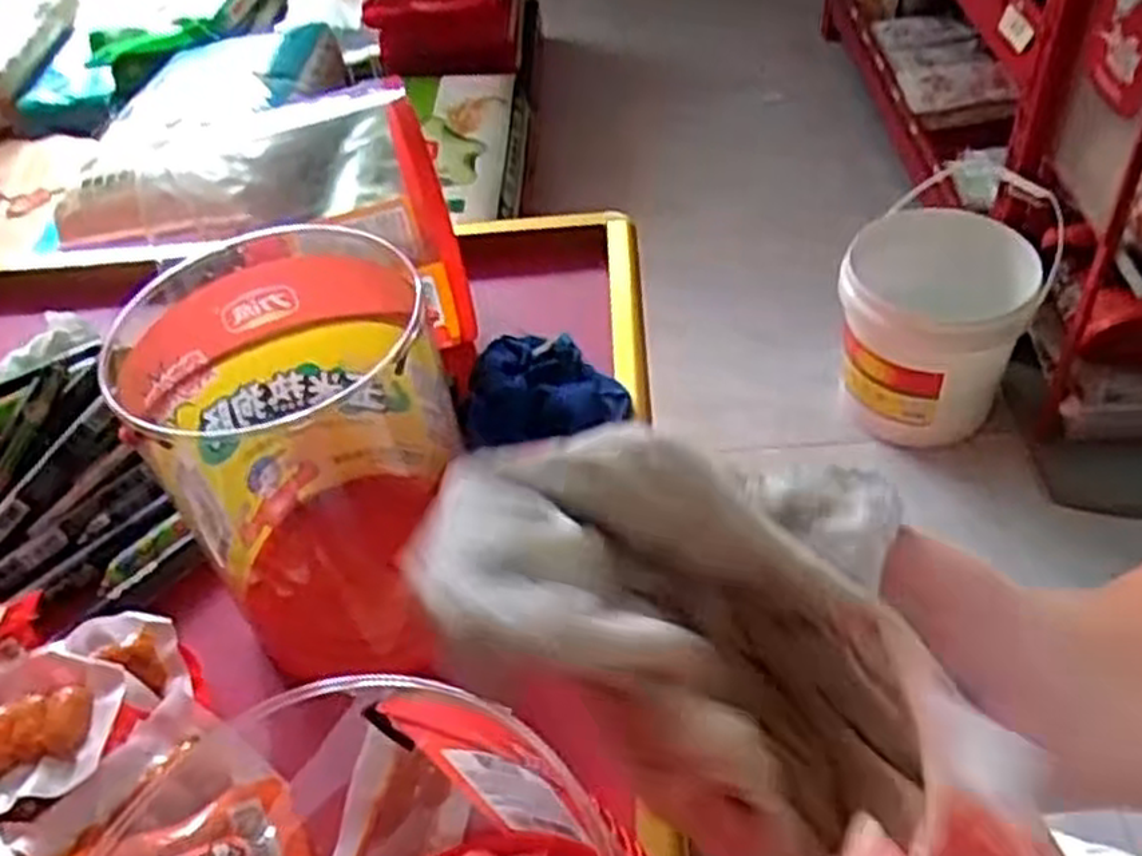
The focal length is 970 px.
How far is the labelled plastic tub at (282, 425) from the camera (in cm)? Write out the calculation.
Opposite edges: (291, 224), (294, 681)
Actual span ≈ 23.1 cm
Apparent span = √((294 − 291)² + (681 − 224)²) = 457 px
Distance = focal length × actual span / apparent span = 970 × 23.1 / 457 = 49.0 cm
